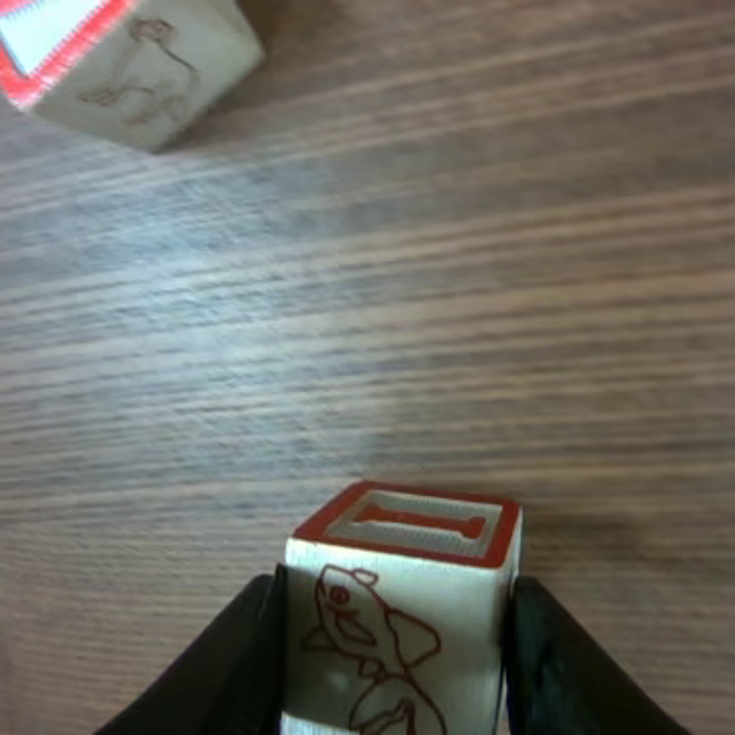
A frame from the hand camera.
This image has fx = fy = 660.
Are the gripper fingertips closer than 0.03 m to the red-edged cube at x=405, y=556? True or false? true
